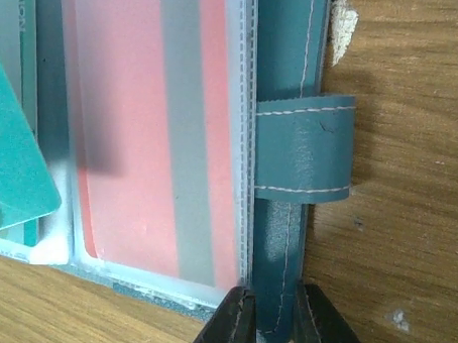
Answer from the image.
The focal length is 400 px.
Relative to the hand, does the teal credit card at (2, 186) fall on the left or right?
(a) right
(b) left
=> (b) left
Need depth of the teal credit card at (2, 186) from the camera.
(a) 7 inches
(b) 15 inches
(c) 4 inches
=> (c) 4 inches
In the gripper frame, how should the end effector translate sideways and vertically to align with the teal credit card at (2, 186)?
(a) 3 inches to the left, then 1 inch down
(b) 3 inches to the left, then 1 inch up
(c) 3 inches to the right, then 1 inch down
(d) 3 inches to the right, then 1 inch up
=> (b) 3 inches to the left, then 1 inch up
